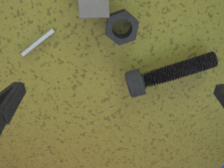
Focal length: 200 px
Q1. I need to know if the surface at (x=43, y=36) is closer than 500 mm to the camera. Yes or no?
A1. Yes

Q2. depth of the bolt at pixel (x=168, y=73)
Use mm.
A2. 214 mm

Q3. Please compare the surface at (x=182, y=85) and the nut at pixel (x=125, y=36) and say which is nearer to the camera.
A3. The nut at pixel (x=125, y=36)

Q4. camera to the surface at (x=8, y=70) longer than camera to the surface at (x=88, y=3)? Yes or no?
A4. Yes

